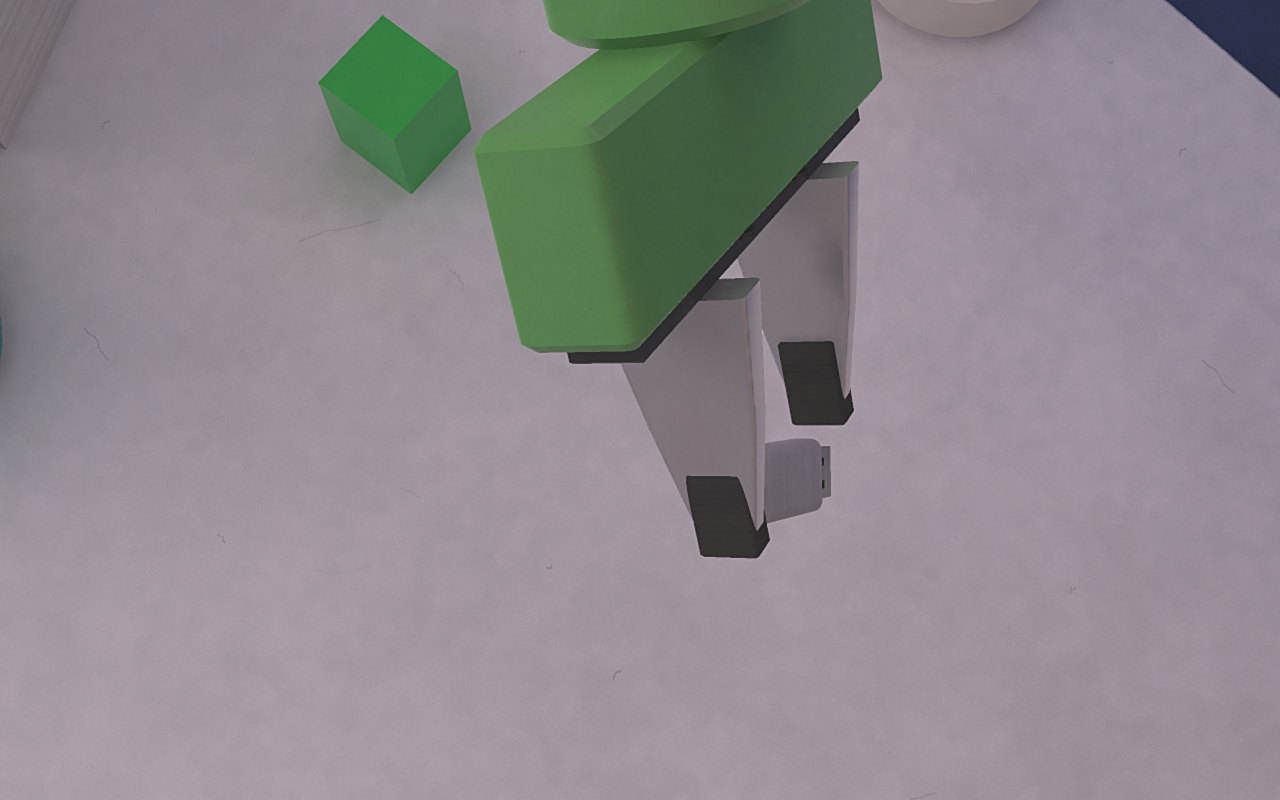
- Tell me if the surface at (942, 287) is beyond 200cm from the camera.
[A] No [B] Yes
- [A]
- Find the distance between the block at (396, 104) and the camera.
[A] 35cm [B] 70cm
- [B]
- From this vantage point, how far off is the surface at (955, 731)?
[A] 68cm [B] 136cm
- [A]
- How much distance separates the camera from the surface at (981, 11)?
[A] 175cm [B] 114cm [C] 74cm [D] 48cm
- [C]
- Where along the depth axis is the surface at (383, 164), counting from the camera?
[A] 74cm [B] 38cm [C] 104cm [D] 53cm
- [A]
- Along the viewing direction, how far away is the surface at (410, 636)?
[A] 69cm [B] 36cm
- [A]
